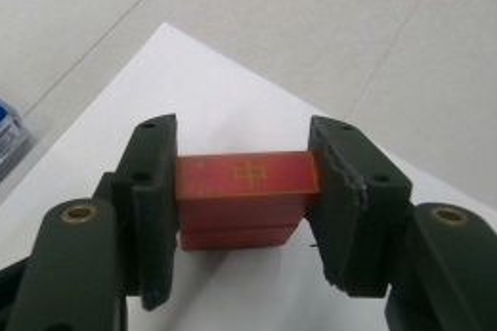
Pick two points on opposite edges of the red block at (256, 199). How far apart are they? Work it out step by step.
Real size ~ 3.1 cm
Opposite edges: (178, 203), (314, 197)
Size in the image = sqrt((314 - 178)**2 + (203 - 197)**2) = 136 px
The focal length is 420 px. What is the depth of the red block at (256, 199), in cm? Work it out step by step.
Depth = focal length * real size / size in the image = 420 * 3.1 / 136 = 9.6 cm
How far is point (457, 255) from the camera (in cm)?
6.6
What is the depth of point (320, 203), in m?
0.097
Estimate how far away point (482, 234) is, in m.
0.071
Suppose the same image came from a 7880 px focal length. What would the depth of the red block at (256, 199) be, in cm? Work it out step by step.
Depth = focal length * real size / size in the image = 7880 * 3.1 / 136 = 179.6 cm
